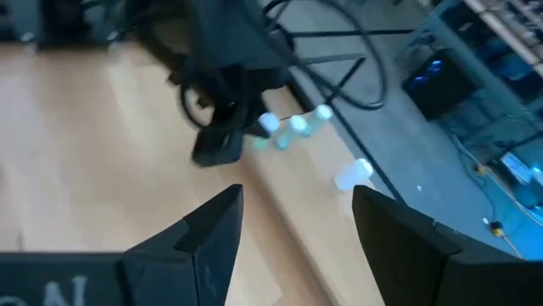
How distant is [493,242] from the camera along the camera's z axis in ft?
7.055

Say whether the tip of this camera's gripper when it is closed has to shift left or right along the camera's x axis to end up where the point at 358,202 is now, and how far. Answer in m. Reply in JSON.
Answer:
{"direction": "right", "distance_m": 0.021}

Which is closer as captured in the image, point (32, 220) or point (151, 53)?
point (151, 53)

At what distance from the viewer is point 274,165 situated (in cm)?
42.3

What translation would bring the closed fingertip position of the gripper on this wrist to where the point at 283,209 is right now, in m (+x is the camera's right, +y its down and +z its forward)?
(0.007, 0.063, 0.281)

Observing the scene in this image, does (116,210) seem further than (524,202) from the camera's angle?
No

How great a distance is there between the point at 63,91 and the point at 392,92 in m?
2.758

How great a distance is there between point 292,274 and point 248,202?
12.1 centimetres

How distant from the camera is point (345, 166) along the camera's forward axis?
1.612 feet

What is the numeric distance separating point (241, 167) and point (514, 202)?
3.258m

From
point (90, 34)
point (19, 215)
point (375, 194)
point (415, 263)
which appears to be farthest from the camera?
point (90, 34)

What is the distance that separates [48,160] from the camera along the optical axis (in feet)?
1.093

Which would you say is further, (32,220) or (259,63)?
(32,220)

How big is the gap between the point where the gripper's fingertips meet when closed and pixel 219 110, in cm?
20.0

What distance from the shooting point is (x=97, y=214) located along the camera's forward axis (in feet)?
1.072

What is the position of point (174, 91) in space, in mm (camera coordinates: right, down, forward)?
(-165, -102, 467)

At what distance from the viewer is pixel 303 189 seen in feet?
1.389

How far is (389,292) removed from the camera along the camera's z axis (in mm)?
80

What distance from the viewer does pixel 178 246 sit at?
0.199ft

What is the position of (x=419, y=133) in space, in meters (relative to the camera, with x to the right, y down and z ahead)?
(1.355, -0.171, 2.510)

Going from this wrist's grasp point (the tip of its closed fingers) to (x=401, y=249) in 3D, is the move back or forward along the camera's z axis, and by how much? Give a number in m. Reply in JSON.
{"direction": "back", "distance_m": 0.036}

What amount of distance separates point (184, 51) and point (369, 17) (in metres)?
3.578

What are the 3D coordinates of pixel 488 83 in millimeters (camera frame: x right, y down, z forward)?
(1872, -586, 2353)

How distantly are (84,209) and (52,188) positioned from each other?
4.4 cm

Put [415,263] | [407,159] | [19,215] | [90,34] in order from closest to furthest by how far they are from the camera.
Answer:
[415,263] → [19,215] → [90,34] → [407,159]

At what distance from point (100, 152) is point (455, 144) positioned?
3086 mm

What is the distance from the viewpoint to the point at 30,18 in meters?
0.388
